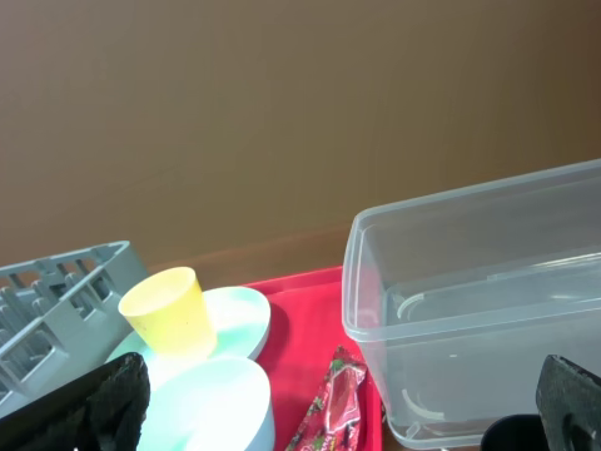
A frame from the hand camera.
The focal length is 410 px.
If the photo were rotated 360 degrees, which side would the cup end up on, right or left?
left
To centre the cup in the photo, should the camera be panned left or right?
left
